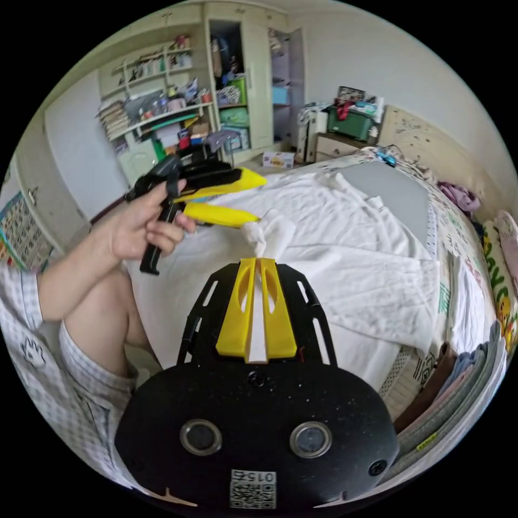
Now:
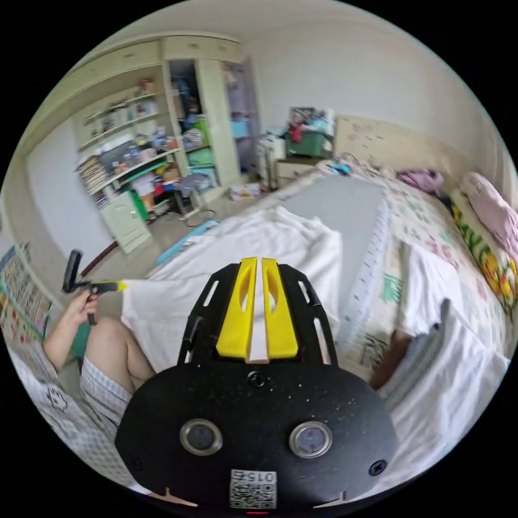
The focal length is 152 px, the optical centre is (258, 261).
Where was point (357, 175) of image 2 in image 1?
[402, 169]
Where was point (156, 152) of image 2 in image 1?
[187, 103]
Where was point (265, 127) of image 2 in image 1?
[309, 99]
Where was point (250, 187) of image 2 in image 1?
[284, 156]
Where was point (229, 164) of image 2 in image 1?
[263, 130]
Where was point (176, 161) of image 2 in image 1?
[207, 115]
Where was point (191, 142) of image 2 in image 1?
[226, 99]
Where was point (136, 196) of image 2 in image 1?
[160, 146]
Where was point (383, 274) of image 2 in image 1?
[439, 281]
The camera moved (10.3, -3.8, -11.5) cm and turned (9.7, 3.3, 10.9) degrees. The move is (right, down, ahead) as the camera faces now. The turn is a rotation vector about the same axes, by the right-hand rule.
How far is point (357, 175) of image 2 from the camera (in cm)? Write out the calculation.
Same point in image 1: (402, 169)
Lens distortion: too large to triangulate
Estimated depth ≈ 112.2 cm
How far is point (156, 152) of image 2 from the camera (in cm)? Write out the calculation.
Same point in image 1: (187, 103)
Lens distortion: too large to triangulate
Estimated depth ≈ 147.0 cm
